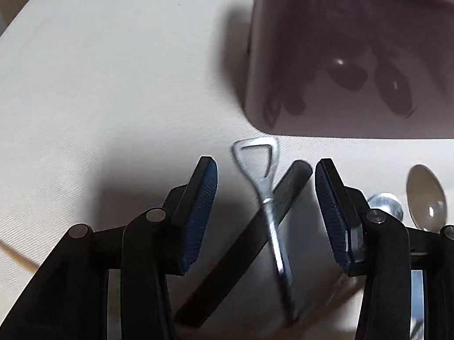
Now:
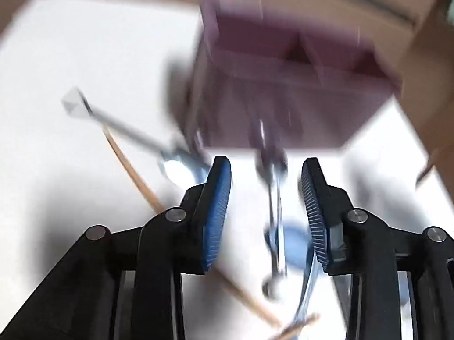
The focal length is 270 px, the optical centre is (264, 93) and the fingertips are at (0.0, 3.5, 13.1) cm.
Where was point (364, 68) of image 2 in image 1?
out of view
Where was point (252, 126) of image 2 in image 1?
[346, 89]
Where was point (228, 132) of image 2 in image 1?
[308, 99]
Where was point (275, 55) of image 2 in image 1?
out of view
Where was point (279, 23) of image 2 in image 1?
out of view
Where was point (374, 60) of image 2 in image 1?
out of view
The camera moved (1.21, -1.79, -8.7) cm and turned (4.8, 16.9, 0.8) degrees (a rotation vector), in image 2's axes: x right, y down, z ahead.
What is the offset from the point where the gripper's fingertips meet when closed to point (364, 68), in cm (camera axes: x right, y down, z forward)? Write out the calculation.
In image 1: out of view, so can't triangulate
Depth by eye: about 28.2 cm
Right of the camera: about 11.0 cm
Down from the camera: about -2.8 cm
Offset = (right, down, depth) - fingertips = (11.0, -2.8, 28.2) - (0.0, 3.5, 13.1) = (11.0, -6.3, 15.1) cm
Between the fingers? no
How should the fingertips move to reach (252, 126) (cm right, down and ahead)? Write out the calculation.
In image 1: (346, 89)
Lens distortion: too large to triangulate
Depth by eye: about 21.5 cm
Right of the camera = (x - centre x) * depth / focal length = (252 - 264) * 21.5 / 270 = -1.0 cm
Down from the camera = (y - centre y) * depth / focal length = (126 - 93) * 21.5 / 270 = 2.6 cm
Offset = (right, down, depth) - fingertips = (-1.0, 2.6, 21.5) - (0.0, 3.5, 13.1) = (-1.0, -0.9, 8.4) cm
Between the fingers? no
